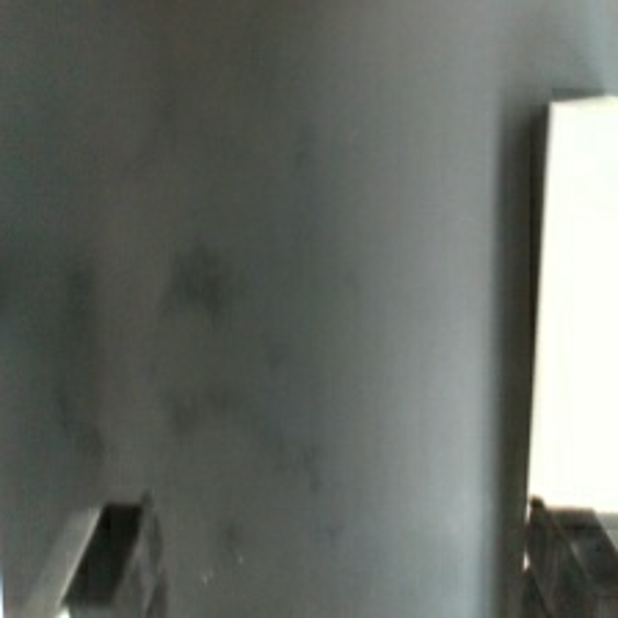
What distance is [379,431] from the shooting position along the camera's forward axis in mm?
170

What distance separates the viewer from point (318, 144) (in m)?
0.149

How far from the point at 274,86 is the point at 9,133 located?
0.087 metres

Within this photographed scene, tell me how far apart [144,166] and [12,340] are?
61 mm

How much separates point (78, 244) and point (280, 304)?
70 millimetres

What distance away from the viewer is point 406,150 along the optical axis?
151 millimetres

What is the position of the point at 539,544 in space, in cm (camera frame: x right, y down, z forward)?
(4.2, 2.5, 8.1)

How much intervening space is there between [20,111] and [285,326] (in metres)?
0.095

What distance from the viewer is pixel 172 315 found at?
0.157 metres

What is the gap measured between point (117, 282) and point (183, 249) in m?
0.024

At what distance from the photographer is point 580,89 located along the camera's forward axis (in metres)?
0.150

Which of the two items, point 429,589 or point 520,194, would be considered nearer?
point 520,194

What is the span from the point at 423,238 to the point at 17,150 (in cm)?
13.8

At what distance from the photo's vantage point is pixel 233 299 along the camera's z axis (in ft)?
0.515

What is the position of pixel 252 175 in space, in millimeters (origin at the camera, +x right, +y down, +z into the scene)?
(-21, -25, 149)

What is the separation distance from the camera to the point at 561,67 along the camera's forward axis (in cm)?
14.9

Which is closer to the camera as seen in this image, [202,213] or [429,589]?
[202,213]

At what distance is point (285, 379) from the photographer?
0.538 ft

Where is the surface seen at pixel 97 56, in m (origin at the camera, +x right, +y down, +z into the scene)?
(-0.069, -0.045, 0.140)

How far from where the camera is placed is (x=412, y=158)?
151 mm
